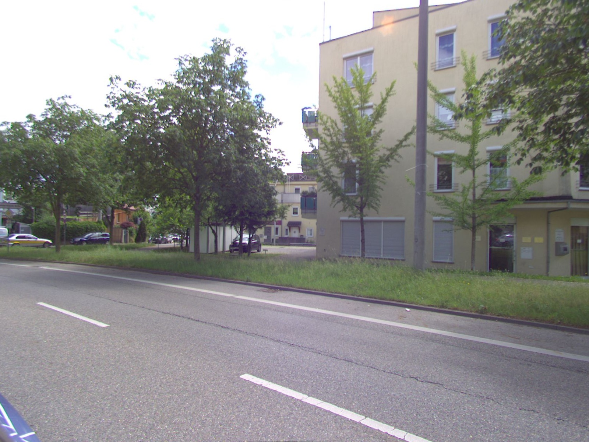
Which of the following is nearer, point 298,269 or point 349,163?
point 298,269

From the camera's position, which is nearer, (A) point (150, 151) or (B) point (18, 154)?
(A) point (150, 151)

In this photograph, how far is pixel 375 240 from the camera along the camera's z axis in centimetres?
1927

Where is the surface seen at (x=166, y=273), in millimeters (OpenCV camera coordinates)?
(-4640, 1853, 13255)

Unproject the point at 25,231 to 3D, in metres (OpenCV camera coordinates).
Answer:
(-28.08, 1.02, 37.95)

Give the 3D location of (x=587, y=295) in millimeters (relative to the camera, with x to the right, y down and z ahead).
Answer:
(5671, 1403, 7211)

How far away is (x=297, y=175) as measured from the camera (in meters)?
52.7

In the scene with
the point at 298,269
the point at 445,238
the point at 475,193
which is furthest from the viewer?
the point at 445,238

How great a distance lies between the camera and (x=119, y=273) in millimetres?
13863

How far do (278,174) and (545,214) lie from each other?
36.7 feet

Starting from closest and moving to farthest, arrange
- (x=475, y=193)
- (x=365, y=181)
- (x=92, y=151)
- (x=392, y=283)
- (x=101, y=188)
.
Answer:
(x=392, y=283) < (x=475, y=193) < (x=365, y=181) < (x=101, y=188) < (x=92, y=151)

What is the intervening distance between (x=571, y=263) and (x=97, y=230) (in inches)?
1700

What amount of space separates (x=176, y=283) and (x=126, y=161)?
511cm

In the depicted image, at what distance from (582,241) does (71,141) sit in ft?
80.3

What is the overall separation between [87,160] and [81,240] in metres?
19.8

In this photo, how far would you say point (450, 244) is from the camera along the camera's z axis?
17336 millimetres

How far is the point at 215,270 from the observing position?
1260 cm

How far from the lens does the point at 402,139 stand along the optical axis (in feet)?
55.8

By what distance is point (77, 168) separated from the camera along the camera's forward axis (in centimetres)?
1874

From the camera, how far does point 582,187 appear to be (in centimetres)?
1575

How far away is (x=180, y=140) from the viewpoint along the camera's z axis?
481 inches

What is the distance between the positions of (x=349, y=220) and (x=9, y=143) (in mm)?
18923

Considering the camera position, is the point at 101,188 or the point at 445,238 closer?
the point at 445,238
